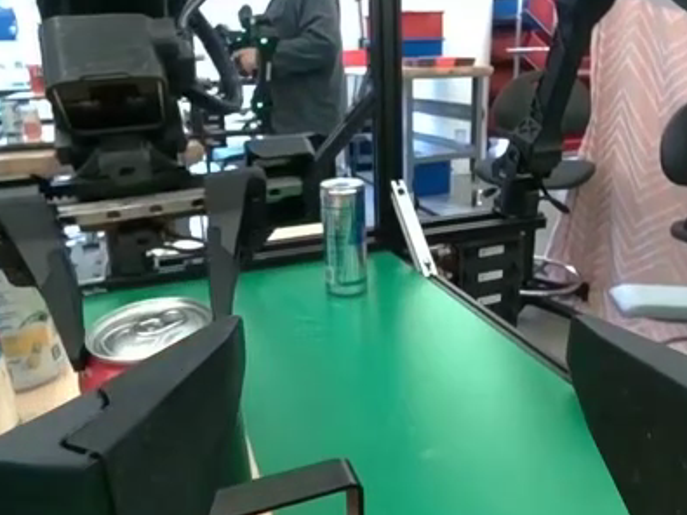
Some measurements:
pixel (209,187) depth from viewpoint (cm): 26.9
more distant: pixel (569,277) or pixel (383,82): pixel (569,277)
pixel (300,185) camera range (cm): 29.8
